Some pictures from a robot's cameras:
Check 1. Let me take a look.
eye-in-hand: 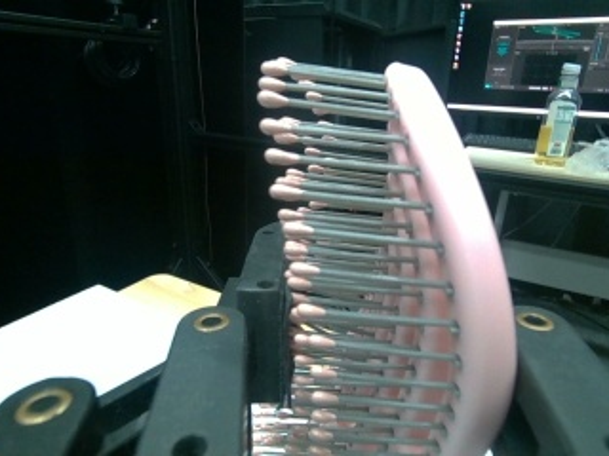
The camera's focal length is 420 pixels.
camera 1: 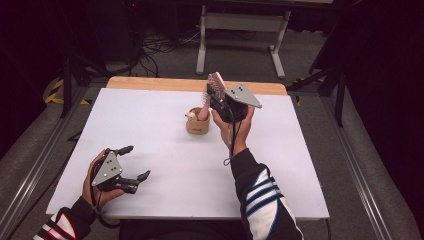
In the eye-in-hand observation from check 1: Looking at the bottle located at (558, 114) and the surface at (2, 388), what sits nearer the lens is the surface at (2, 388).
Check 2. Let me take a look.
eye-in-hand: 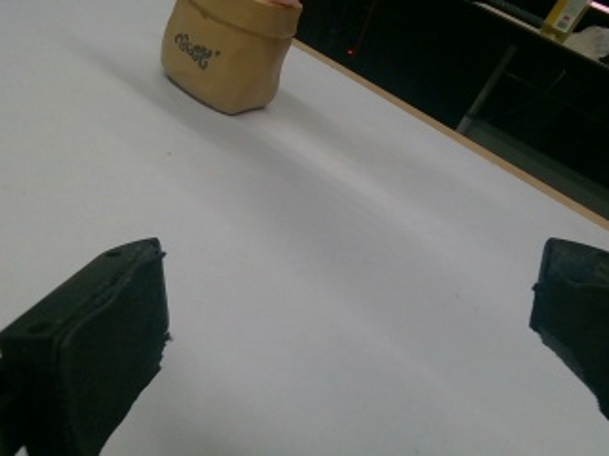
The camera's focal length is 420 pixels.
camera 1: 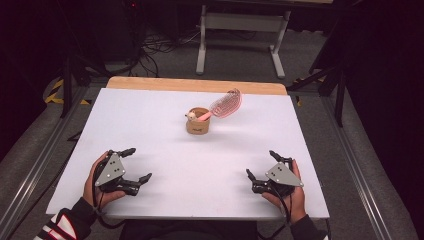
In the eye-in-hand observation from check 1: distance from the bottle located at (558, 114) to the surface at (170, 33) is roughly 1.09 m
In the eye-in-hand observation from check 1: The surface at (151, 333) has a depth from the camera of 0.47 m.
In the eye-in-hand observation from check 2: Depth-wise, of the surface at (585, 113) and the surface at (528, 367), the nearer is the surface at (528, 367).
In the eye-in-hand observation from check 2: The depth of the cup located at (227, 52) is 0.26 m.
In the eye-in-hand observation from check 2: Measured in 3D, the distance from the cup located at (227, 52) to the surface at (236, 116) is 0.04 m.
